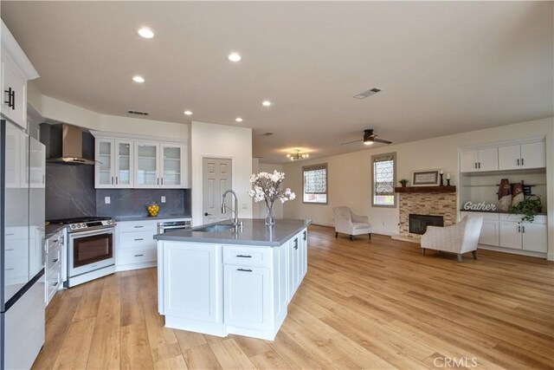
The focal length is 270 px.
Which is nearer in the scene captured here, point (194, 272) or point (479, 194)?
point (194, 272)

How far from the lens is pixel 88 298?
3.37m

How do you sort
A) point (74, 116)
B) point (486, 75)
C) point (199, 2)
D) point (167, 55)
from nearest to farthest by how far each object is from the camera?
point (199, 2)
point (167, 55)
point (486, 75)
point (74, 116)

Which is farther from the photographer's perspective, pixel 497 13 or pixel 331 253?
pixel 331 253

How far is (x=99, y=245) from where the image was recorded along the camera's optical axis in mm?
4062

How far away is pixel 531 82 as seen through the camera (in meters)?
3.36

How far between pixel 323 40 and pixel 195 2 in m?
1.07

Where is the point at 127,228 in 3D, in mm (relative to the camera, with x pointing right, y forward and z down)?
(-2445, 4461, 709)

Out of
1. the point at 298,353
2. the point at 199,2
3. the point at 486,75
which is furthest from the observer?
the point at 486,75

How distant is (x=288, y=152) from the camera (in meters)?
8.84

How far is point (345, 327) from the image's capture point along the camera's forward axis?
2639mm

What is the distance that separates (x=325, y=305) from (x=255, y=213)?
25.5 feet

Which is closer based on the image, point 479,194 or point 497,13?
point 497,13

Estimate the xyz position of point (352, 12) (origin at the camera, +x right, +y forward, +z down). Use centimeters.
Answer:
(55, 198, -125)

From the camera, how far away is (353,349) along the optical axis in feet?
7.42

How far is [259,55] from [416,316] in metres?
3.08

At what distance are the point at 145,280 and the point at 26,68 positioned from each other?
9.85 feet

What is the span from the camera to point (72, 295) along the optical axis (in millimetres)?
3453

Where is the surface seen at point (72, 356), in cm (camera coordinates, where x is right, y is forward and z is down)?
(-163, 217, 137)

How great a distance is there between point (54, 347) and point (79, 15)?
2.68 meters

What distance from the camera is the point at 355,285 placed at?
3.79m

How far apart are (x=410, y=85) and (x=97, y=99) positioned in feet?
13.7

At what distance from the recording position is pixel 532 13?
2.03 m
